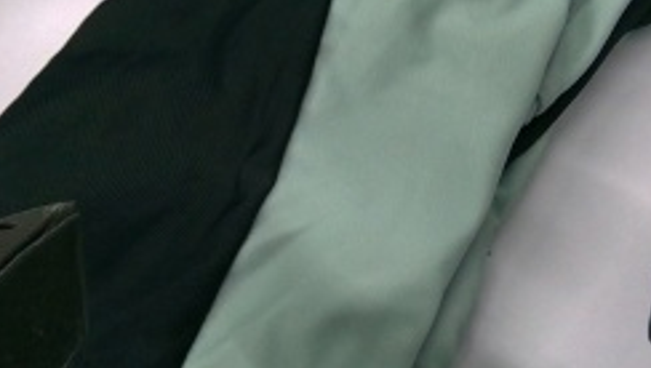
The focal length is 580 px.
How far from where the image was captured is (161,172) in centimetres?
15.9

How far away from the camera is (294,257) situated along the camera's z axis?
13.7 centimetres

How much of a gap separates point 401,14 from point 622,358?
0.094 meters

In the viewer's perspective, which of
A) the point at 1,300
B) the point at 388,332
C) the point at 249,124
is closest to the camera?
the point at 1,300

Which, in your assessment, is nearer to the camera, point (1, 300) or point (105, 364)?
point (1, 300)

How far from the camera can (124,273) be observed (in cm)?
15.2

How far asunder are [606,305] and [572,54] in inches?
2.36

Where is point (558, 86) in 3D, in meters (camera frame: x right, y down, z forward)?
(0.056, -0.023, 0.141)

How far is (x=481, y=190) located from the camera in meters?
0.128

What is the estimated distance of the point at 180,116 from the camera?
0.535ft

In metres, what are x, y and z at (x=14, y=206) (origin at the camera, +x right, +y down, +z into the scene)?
(-0.093, 0.007, 0.170)

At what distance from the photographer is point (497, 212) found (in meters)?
0.142

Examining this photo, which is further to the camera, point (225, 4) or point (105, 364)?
point (225, 4)

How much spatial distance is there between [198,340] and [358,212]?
4.9cm

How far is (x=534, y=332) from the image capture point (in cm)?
13.9

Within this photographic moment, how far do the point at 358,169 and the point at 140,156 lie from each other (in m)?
0.066

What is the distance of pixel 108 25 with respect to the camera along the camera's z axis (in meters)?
0.190

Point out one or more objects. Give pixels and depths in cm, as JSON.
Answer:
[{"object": "garment", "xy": [342, 126], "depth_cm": 14.3}]
